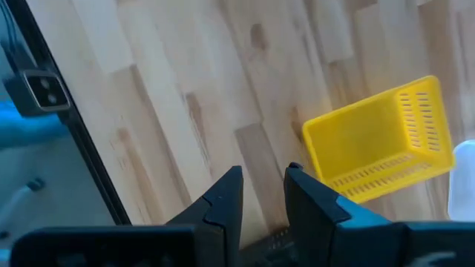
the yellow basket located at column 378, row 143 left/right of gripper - right
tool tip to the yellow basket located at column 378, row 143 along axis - 0.206 m
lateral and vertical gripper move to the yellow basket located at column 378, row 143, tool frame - right: 0.175 m, then down: 0.070 m
